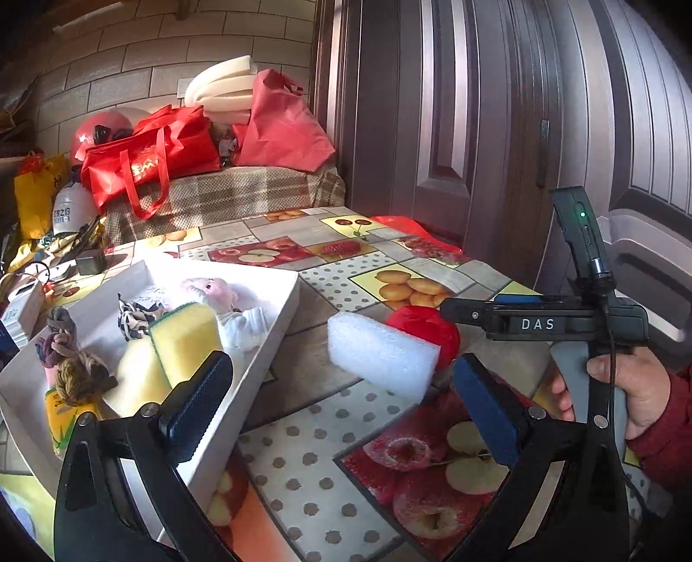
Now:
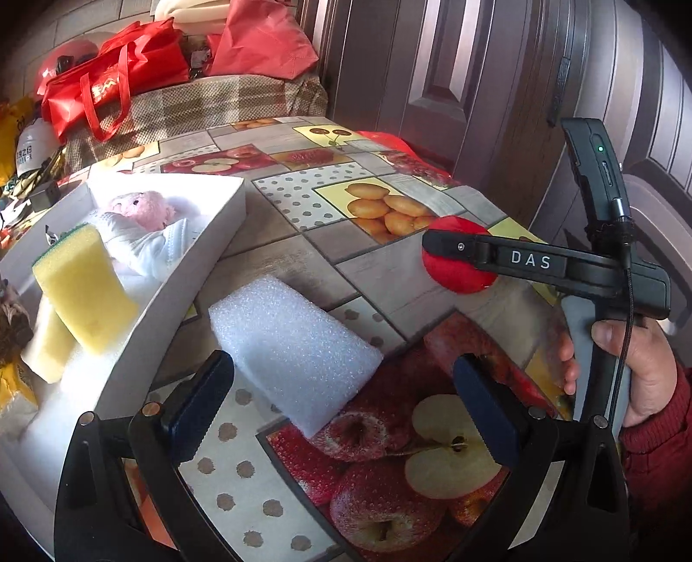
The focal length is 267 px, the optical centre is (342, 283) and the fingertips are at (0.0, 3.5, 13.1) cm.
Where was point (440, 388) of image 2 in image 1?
[465, 417]
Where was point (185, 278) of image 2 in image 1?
[269, 348]
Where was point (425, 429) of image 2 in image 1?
[458, 445]
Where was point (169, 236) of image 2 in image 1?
[249, 315]
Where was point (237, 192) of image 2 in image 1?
[296, 283]
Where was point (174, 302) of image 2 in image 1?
[261, 367]
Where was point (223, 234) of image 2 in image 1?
[288, 316]
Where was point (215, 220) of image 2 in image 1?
[286, 304]
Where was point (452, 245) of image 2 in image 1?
[466, 312]
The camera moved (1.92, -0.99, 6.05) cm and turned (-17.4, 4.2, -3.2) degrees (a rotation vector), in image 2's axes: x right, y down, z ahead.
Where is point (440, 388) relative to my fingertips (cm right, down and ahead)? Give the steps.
In image 1: (465, 417)
Lens distortion: too large to triangulate
Depth by eye ≈ 13.9 cm
Right of the camera ≈ 5.7 cm
Down from the camera ≈ 6.1 cm
Offset = (right, down, depth) − fingertips = (5.7, 6.1, 13.9) − (0.0, 3.5, 13.1) = (5.7, 2.6, 0.8) cm
Between the fingers? no
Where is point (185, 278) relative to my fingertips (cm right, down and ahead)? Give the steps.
In image 1: (269, 348)
Lens distortion: too large to triangulate
Depth by eye ≈ 13.6 cm
Right of the camera ≈ -9.1 cm
Down from the camera ≈ -0.3 cm
Offset = (right, down, depth) − fingertips = (-9.1, -0.3, 13.6) − (0.0, 3.5, 13.1) = (-9.1, -3.8, 0.5) cm
Between the fingers? no
